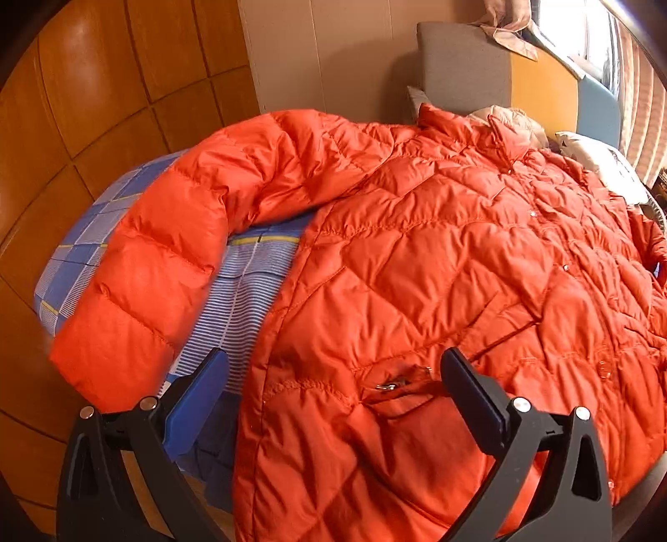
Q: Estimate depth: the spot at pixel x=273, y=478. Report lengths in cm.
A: 10
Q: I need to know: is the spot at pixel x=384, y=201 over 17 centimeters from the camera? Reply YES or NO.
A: YES
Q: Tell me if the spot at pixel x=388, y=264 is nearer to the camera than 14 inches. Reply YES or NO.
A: YES
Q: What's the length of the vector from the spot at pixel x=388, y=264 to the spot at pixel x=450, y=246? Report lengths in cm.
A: 5
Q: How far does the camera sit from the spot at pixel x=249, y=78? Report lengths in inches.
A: 44
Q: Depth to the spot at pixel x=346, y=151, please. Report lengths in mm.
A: 293
